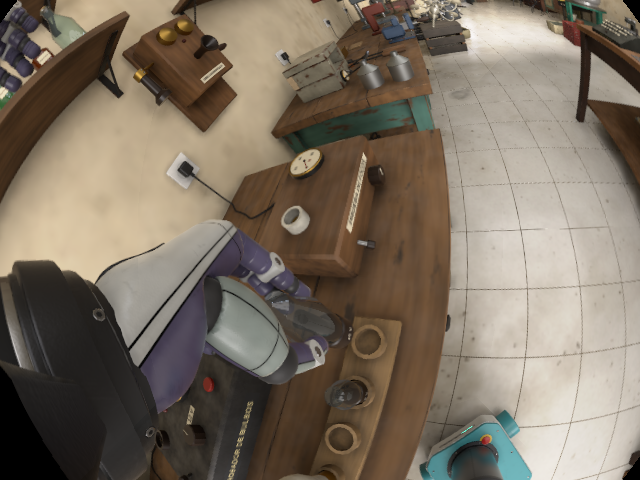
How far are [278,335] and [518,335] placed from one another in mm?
1183

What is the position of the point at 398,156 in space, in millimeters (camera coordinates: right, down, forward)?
(164, -175, 448)

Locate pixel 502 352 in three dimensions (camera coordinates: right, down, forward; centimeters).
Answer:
(81.9, 50.5, 73.1)

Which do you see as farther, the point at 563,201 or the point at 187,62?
the point at 563,201

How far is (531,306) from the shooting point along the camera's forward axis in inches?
29.13

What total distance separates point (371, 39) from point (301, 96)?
82.5 cm

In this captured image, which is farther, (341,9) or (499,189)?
(341,9)

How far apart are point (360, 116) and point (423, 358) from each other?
0.794 metres

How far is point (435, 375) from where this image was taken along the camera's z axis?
0.232 metres

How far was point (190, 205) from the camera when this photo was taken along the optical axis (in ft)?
2.022

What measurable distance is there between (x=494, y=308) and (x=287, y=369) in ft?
3.810

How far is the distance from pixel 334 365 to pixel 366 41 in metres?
1.678

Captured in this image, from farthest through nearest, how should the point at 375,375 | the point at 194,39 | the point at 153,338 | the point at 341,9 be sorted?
the point at 341,9 > the point at 194,39 > the point at 375,375 > the point at 153,338

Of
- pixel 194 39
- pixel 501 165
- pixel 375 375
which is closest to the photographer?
pixel 375 375

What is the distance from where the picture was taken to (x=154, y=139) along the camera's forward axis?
19.74 inches

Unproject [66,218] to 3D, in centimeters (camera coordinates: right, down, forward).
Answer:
(-59.3, -5.0, 30.9)

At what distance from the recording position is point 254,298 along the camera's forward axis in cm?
8.5

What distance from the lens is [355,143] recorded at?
16.10 inches

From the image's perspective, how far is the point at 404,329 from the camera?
0.933 ft

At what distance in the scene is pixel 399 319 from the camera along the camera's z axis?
29.5 centimetres

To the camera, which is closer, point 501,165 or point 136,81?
point 136,81

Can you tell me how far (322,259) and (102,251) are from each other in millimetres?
542

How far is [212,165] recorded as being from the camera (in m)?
0.677
